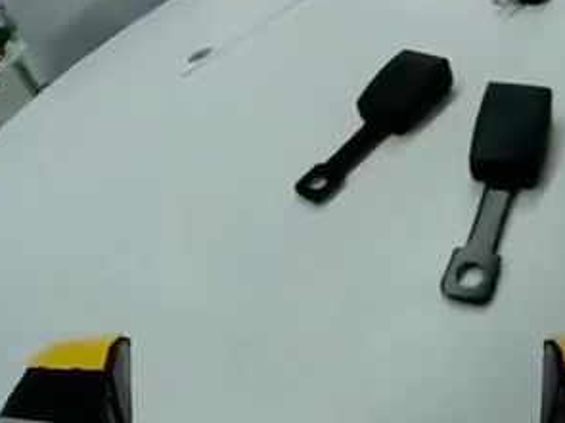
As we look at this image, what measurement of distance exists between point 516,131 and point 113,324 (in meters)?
0.309

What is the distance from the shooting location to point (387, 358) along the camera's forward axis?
0.195m

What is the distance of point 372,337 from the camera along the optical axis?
206 millimetres

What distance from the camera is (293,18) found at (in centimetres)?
52.6

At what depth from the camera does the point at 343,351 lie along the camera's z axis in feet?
0.682

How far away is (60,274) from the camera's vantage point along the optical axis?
13.69 inches

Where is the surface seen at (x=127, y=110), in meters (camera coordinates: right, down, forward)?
(-0.222, -0.135, 0.533)

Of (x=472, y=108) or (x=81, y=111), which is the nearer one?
(x=472, y=108)

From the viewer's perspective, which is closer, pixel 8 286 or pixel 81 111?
pixel 8 286

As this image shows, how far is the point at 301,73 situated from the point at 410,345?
308mm

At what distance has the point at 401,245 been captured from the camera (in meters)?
0.235

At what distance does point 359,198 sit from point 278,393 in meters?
0.138

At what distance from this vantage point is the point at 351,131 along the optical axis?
0.318 metres

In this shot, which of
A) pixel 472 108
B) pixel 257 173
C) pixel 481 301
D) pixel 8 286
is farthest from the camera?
pixel 8 286

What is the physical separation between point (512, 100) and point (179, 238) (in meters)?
0.264

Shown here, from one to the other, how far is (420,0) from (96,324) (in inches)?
19.42

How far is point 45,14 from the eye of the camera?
923 millimetres

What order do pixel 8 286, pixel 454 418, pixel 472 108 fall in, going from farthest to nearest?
pixel 8 286, pixel 472 108, pixel 454 418

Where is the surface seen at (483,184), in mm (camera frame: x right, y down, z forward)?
(126, -14, 235)

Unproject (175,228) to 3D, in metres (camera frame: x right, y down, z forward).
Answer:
(-0.087, 0.016, 0.324)

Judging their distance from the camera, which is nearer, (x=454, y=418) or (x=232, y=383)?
(x=454, y=418)

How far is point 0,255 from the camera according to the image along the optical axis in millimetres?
420
